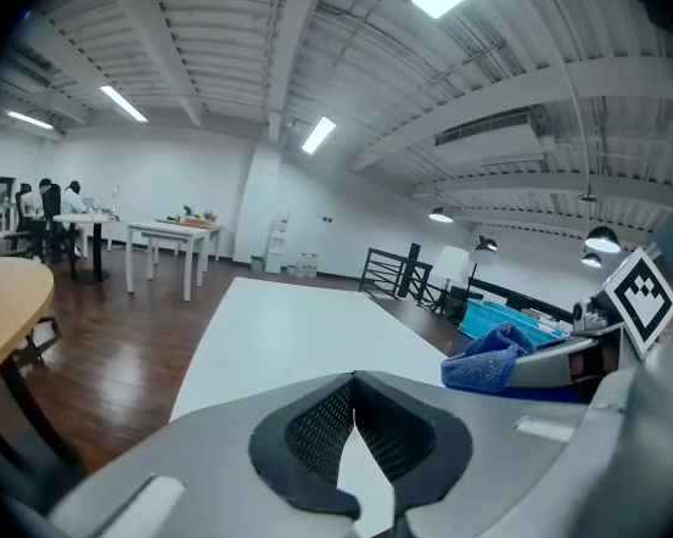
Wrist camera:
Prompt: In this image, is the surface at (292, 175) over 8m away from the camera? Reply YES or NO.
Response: NO

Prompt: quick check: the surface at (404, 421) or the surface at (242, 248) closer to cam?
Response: the surface at (404, 421)

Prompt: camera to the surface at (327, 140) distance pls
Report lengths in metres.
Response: 3.34m

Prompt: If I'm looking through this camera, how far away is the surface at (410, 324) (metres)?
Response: 0.65m

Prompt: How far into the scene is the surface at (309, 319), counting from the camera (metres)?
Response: 0.52m

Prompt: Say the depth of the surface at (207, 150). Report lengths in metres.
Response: 2.89m

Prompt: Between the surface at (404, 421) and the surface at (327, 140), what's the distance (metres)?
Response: 4.25m

